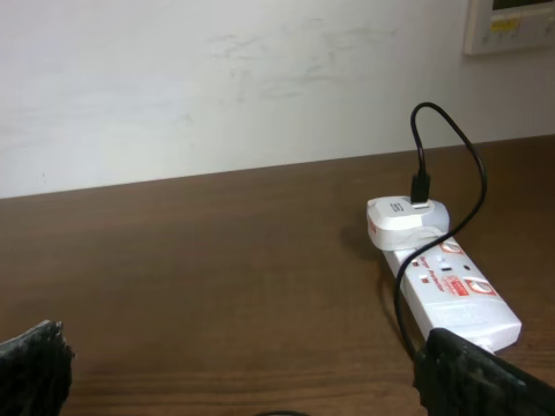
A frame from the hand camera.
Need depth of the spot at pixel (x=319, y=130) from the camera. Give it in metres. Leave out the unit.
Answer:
0.601
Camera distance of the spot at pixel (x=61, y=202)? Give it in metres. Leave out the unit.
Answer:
0.576
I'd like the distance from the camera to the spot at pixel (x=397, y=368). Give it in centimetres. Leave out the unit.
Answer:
28.2
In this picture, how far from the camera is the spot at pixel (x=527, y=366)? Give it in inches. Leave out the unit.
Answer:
10.9
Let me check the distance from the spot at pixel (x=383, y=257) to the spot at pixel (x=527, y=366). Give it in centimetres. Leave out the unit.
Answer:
14.9
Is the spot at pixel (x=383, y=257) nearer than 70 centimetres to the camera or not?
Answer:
Yes.
